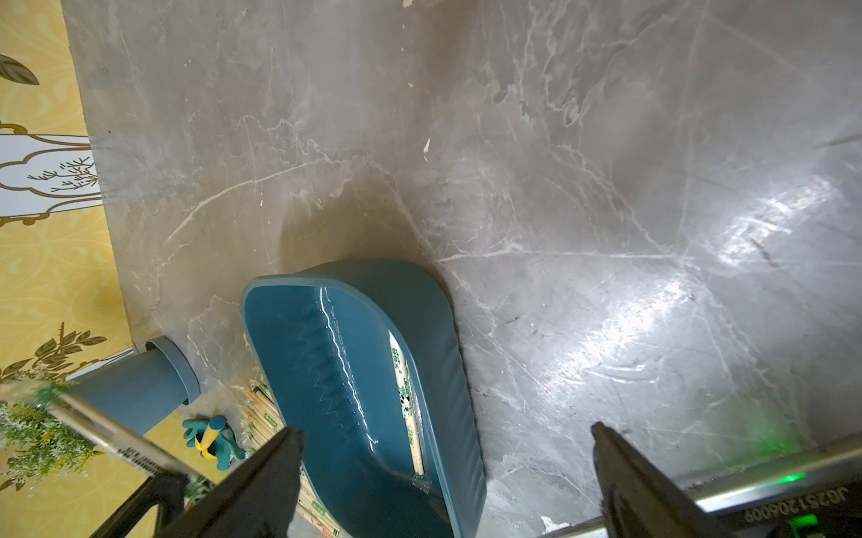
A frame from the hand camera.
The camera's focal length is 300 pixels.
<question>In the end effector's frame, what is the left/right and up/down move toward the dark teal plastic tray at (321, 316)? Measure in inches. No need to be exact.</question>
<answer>left: 4 in, then down: 3 in</answer>
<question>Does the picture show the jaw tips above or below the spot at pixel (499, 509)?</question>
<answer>above</answer>
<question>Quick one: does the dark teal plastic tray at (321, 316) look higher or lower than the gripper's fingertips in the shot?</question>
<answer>higher</answer>
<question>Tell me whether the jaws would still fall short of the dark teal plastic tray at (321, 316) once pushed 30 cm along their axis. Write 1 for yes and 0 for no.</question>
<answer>0</answer>
